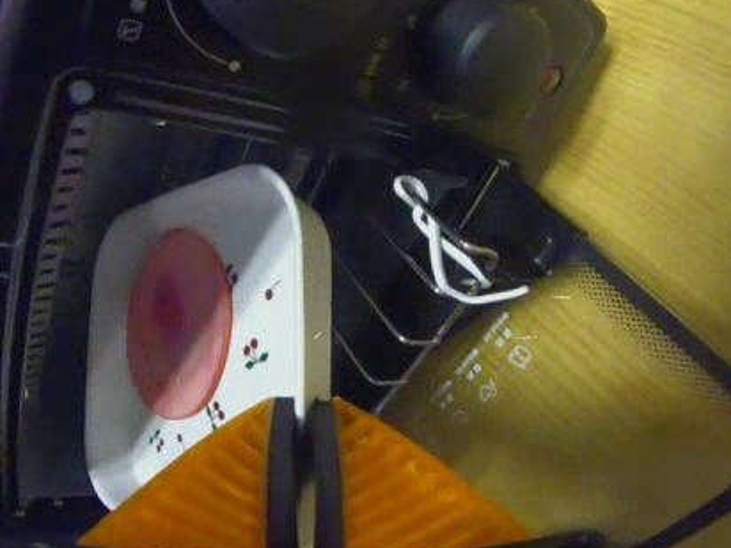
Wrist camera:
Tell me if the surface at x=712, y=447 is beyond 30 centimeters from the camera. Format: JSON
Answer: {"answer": false}
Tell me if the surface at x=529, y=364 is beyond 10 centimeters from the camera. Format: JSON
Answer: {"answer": true}
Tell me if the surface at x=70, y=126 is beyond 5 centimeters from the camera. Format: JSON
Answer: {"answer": true}
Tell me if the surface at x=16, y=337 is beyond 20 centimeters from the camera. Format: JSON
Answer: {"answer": false}
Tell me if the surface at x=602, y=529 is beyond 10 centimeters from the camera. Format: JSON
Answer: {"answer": true}
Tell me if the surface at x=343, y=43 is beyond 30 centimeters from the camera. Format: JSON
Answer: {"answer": false}
